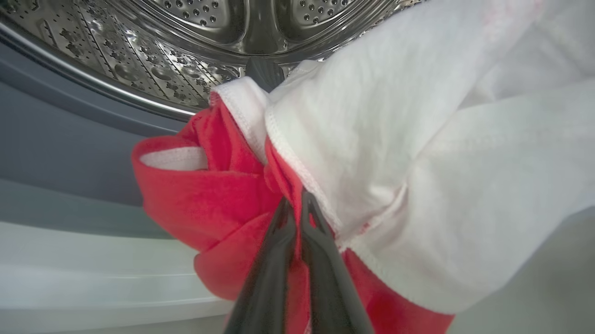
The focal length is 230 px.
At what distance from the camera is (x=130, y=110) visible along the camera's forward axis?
0.491ft

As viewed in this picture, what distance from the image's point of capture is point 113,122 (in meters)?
0.139

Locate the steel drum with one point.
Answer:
(186,28)

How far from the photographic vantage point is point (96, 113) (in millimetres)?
134

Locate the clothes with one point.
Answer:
(209, 194)

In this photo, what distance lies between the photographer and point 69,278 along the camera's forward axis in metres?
0.151

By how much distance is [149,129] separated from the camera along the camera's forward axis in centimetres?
15.6

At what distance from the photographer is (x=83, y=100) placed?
13.0 centimetres

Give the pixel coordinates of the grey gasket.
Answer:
(56, 148)

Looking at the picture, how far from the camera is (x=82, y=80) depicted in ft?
0.435
